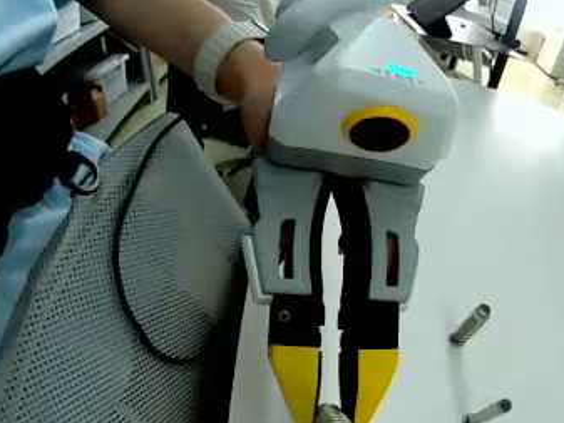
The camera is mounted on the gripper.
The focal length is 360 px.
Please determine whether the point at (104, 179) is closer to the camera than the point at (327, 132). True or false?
false
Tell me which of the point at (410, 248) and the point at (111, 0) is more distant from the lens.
the point at (111, 0)
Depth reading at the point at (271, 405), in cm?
approximately 25 cm
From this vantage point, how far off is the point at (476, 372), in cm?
approximately 26 cm
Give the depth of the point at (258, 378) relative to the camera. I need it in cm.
approximately 26 cm
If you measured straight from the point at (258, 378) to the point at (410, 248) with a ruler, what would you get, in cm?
approximately 17 cm
